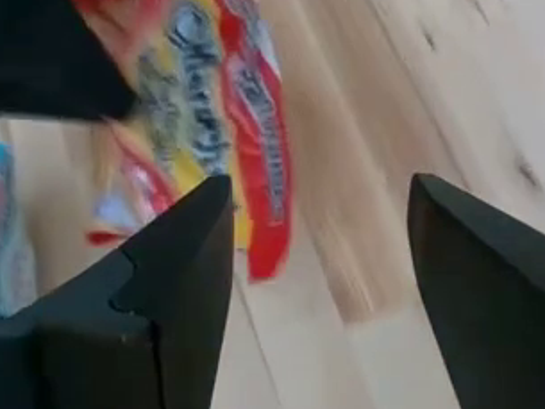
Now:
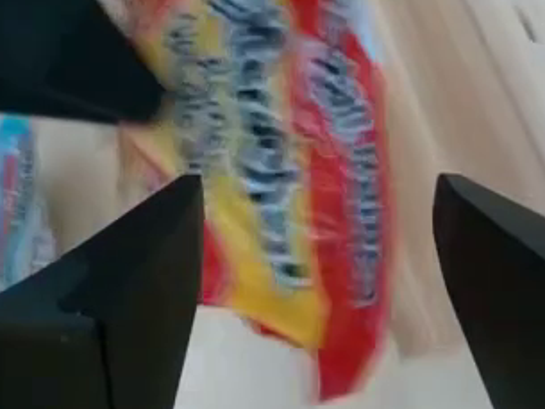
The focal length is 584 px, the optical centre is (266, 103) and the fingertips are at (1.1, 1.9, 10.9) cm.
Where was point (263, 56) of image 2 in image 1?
[204, 72]
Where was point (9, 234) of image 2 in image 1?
out of view
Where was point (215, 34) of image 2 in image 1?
[170, 59]
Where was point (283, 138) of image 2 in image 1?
[219, 123]
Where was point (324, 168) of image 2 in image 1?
[247, 140]
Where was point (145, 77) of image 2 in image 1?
[123, 85]
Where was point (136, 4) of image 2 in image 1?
[111, 37]
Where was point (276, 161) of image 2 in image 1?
[216, 138]
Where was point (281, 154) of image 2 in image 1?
[219, 133]
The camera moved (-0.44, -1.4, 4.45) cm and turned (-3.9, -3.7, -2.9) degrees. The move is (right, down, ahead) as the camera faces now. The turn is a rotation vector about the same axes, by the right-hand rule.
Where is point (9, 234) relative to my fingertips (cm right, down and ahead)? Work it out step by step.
Match in image 1: out of view, so can't triangulate
Depth ≈ 29.2 cm
Right of the camera = (x − centre x) × depth / focal length = (9 − 266) × 29.2 / 584 = -12.8 cm
Down from the camera = (y − centre y) × depth / focal length = (234 − 103) × 29.2 / 584 = 6.5 cm
Offset = (right, down, depth) − fingertips = (-12.8, 6.5, 29.2) − (1.1, 1.9, 10.9) = (-13.9, 4.6, 18.3) cm
Would closing now pinch that exact spot? no
